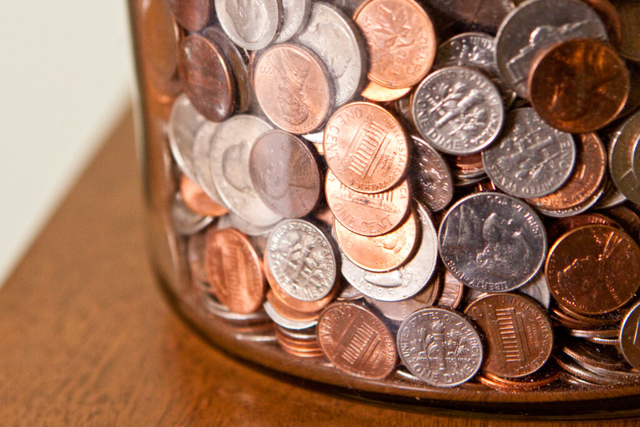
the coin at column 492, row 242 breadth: 2.2 cm
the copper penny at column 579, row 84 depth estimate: 17.5 cm
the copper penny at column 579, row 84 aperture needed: 1.9 cm
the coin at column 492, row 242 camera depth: 18.8 cm
